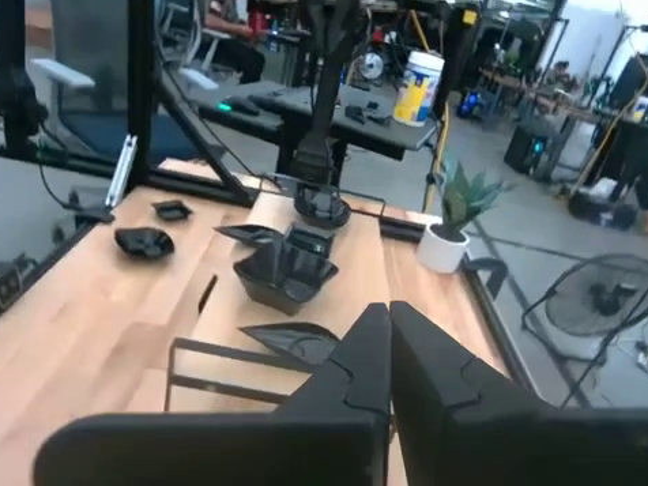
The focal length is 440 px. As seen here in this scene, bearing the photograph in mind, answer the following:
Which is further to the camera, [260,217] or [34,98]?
[34,98]

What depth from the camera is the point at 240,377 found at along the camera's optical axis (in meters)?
0.378

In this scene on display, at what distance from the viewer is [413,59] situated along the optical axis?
1.319 meters

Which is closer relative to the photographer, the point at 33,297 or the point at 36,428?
the point at 36,428

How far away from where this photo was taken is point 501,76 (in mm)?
5587

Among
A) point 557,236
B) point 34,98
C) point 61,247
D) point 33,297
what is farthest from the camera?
point 557,236

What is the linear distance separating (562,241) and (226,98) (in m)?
3.170

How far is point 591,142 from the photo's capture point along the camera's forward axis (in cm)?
474.4

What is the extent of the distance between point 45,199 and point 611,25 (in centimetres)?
543.4

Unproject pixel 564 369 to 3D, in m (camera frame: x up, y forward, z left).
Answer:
(-0.621, 2.087, -1.180)

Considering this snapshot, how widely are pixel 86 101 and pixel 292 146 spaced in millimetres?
1206

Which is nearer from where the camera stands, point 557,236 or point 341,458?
point 341,458

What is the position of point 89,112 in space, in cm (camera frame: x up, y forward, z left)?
(59.3, 204.9, 106.3)

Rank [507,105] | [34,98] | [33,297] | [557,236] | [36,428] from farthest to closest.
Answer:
[507,105] → [557,236] → [34,98] → [33,297] → [36,428]

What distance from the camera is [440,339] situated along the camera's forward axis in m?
0.081

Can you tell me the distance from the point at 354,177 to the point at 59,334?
3.029 m

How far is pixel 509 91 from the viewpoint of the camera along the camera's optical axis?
563.8cm

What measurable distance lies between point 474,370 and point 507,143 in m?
6.481

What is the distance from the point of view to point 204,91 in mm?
1501

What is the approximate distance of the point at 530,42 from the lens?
5.238 metres

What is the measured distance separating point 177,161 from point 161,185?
15.0 cm

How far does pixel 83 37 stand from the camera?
189.6 cm

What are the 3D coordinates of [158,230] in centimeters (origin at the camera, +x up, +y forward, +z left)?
(2.1, 77.7, 28.5)
